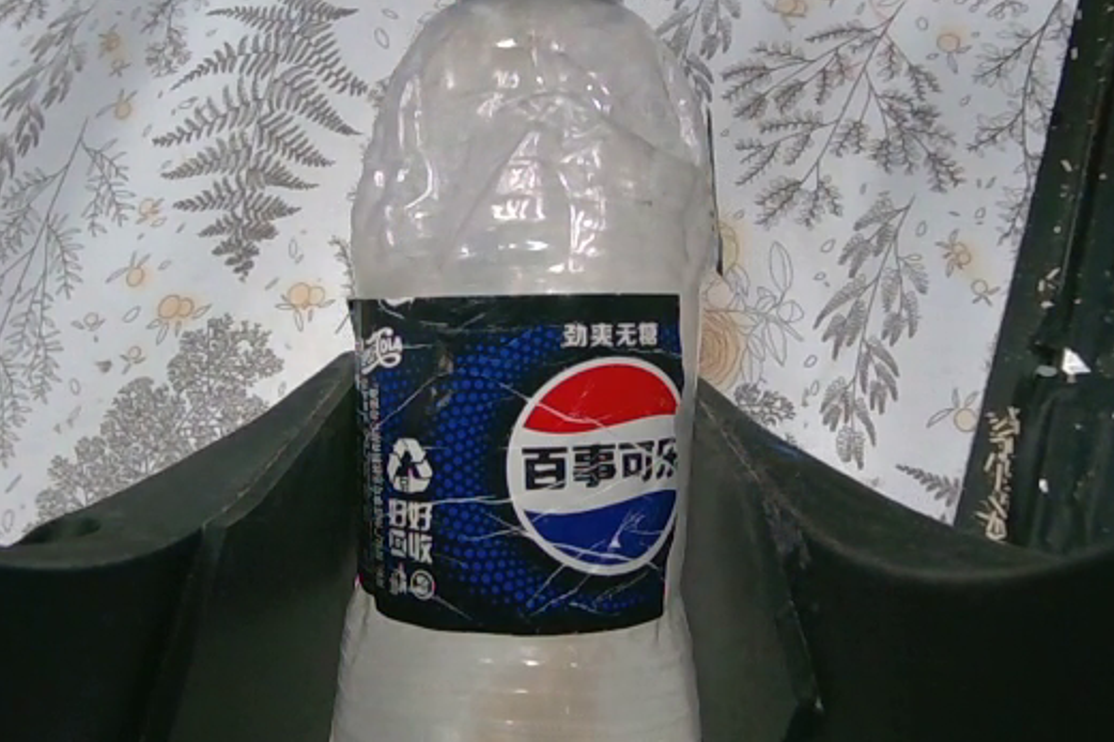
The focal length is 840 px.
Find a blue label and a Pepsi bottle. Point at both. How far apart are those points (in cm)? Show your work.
Blue label: at (522, 467), depth ≈ 9.8 cm
Pepsi bottle: at (535, 238), depth ≈ 10.1 cm
Offset across the image ≈ 2.7 cm
Depth offset = 10.1 − 9.8 = 0.3 cm
Straight-line distance = √(offset across the image² + depth offset²) = √(2.7² + 0.3²) = 2.7 cm
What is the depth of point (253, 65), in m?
0.400
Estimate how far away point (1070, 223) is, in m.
0.326
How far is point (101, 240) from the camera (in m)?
0.382
